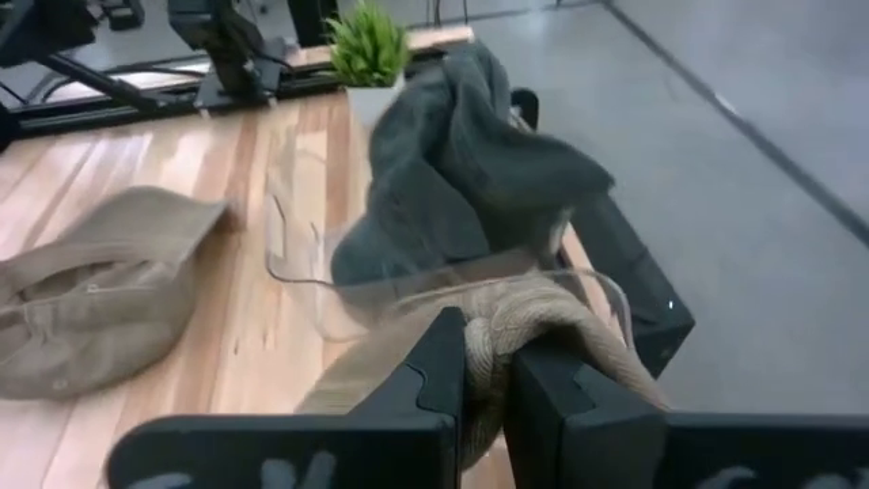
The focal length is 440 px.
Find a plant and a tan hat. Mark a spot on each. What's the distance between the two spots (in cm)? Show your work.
Plant: pixel (370, 41), depth: about 53.1 cm
Tan hat: pixel (98, 292), depth: about 37.3 cm
Difference across the image: about 35.6 cm
Depth difference = 53.1 - 37.3 = 15.8 cm
Straight-line distance = sqrt(difference across the image^2 + depth difference^2) = sqrt(35.6^2 + 15.8^2) = 38.9 cm
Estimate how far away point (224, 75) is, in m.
0.666
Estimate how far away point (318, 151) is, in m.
0.607
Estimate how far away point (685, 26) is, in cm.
258.7
